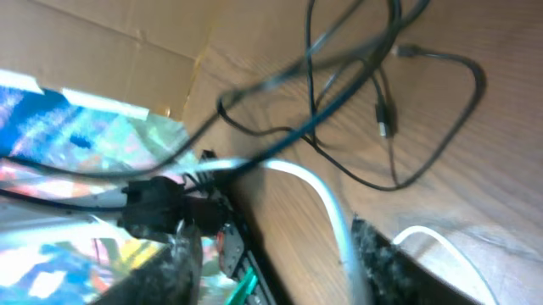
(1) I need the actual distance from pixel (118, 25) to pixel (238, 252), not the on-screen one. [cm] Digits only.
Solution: 70
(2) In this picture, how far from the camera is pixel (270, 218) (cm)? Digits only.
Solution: 39
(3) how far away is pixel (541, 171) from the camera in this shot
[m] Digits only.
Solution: 0.16
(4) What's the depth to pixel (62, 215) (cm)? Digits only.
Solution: 36
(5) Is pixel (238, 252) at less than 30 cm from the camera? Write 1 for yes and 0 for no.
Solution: 0
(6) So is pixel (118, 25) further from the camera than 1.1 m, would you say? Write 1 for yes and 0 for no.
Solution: 0
